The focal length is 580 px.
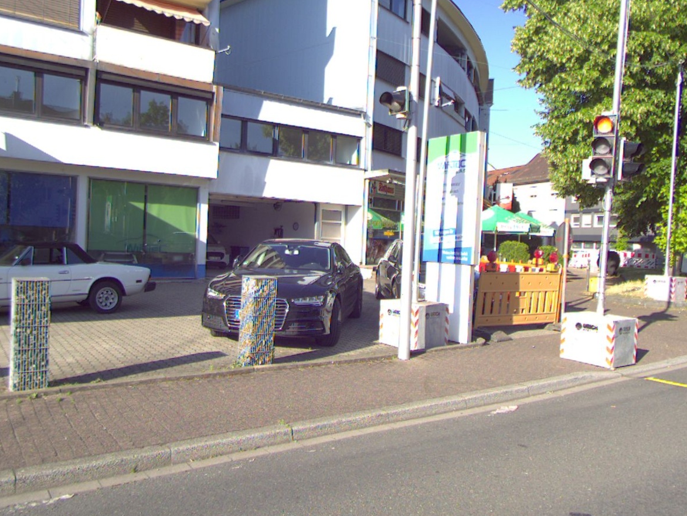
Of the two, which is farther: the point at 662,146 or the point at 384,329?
the point at 662,146

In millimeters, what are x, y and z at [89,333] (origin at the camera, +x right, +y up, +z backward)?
(-3577, -1011, -7900)

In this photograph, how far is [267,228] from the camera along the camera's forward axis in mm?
24835

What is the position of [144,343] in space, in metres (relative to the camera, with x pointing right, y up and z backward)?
(-2.62, -1.08, -7.42)

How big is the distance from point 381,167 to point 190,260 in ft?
25.3

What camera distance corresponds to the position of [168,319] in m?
9.47

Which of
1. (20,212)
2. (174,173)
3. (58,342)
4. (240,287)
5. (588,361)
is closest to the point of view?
(240,287)

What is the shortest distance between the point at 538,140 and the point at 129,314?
1342 cm

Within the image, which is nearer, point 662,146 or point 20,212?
point 20,212

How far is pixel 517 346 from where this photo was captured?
28.3 ft

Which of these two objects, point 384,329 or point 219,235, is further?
point 219,235

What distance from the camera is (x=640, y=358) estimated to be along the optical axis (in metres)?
8.49

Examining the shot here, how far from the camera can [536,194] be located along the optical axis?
75.4 meters

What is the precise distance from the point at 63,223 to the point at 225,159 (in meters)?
5.33

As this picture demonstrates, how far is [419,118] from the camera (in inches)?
326

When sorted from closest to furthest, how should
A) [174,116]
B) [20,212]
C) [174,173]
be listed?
[20,212] → [174,173] → [174,116]

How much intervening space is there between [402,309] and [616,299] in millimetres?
10373

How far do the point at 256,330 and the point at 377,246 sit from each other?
16662 millimetres

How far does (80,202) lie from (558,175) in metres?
14.0

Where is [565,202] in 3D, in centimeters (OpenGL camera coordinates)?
(2593, 635, -6991)

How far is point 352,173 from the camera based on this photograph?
21345 millimetres

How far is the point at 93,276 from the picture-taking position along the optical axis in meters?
10.4

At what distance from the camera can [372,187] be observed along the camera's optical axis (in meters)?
22.1
